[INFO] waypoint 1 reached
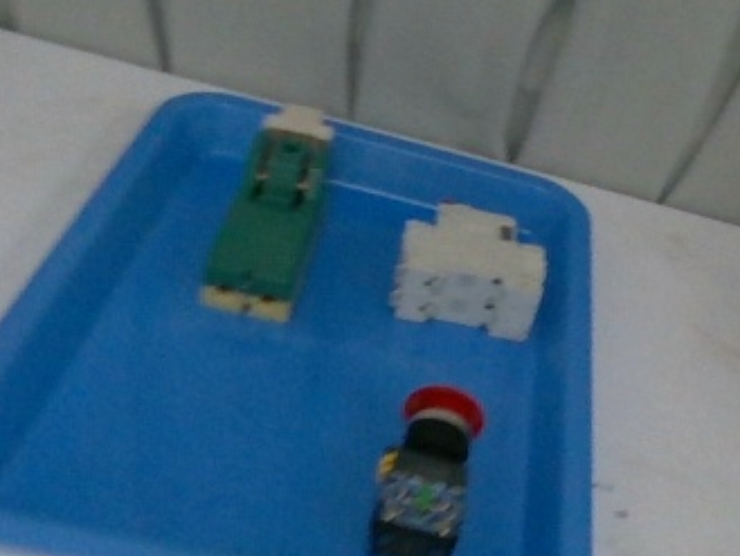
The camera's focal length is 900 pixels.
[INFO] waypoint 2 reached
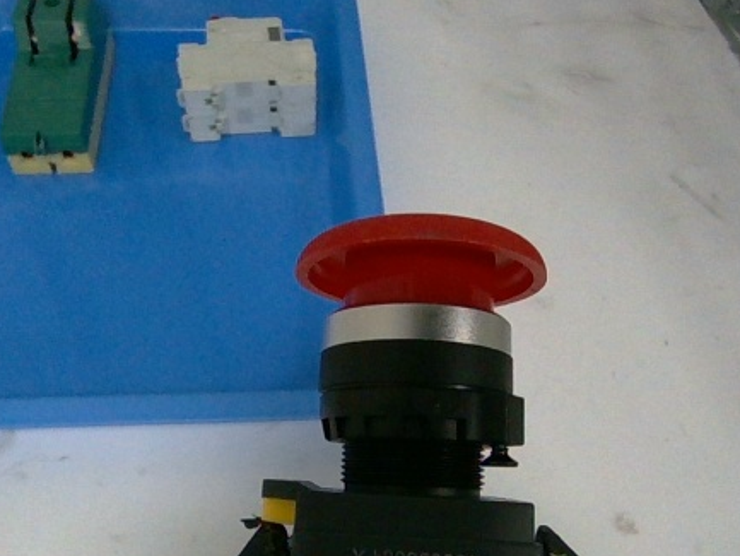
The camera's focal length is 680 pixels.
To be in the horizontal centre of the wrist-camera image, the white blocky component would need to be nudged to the right.
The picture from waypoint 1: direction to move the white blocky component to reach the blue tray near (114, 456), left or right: left
